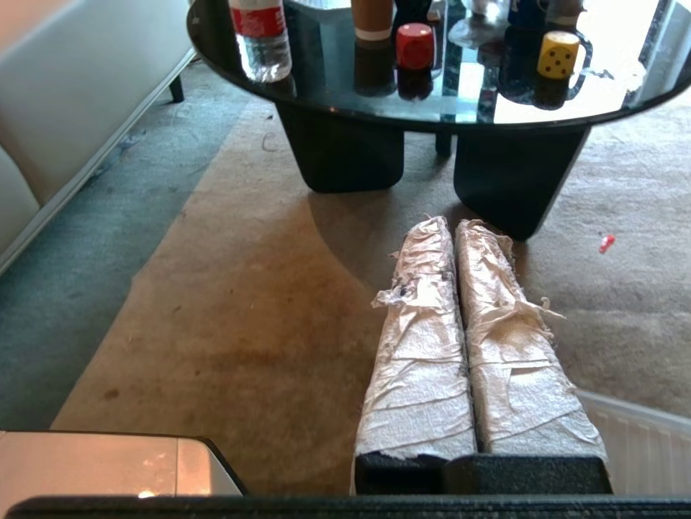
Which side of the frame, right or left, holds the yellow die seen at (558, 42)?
Right
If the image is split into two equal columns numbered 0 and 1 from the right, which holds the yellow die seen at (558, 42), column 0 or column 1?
Column 0
